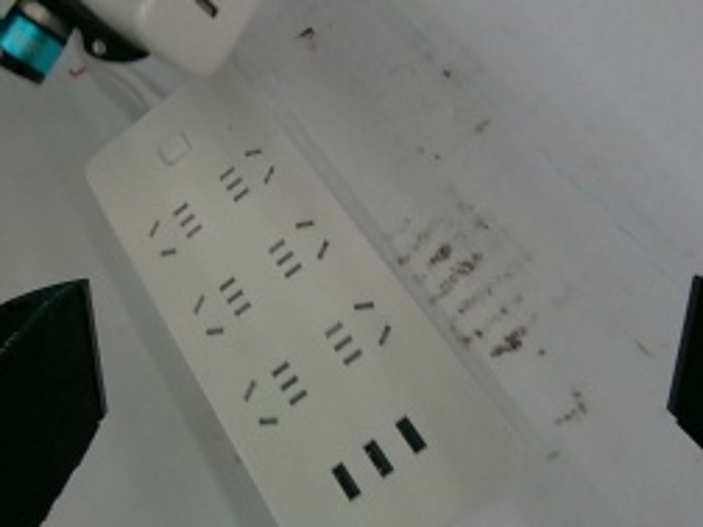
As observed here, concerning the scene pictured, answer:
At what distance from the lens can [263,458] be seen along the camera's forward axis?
0.723 feet

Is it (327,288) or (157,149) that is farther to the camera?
(157,149)

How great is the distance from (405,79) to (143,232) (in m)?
0.14

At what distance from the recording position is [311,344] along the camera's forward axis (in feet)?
0.75

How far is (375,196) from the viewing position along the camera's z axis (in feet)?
0.89

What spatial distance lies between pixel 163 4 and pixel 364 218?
5.86 inches

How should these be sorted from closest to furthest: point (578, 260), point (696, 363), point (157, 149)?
point (696, 363) → point (578, 260) → point (157, 149)

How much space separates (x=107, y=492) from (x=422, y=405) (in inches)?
5.90

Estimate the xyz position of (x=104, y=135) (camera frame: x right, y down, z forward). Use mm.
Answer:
(-132, -69, 317)

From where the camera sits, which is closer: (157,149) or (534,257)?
(534,257)

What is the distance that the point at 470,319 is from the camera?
9.71 inches

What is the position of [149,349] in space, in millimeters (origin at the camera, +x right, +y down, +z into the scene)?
(-94, 40, 276)

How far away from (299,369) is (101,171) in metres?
0.14

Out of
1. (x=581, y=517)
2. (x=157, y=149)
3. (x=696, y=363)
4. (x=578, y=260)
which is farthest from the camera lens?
(x=157, y=149)

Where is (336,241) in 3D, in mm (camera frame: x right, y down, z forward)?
(-6, -9, 239)

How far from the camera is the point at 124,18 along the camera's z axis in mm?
136

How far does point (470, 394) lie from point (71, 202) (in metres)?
0.23

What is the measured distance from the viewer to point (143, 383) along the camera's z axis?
0.893ft

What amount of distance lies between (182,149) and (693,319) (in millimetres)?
221

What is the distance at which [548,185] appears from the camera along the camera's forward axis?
0.26 m

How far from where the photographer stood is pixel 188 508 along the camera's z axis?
0.25 meters

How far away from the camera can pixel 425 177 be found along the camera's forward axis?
26.9 centimetres

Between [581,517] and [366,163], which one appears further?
[366,163]
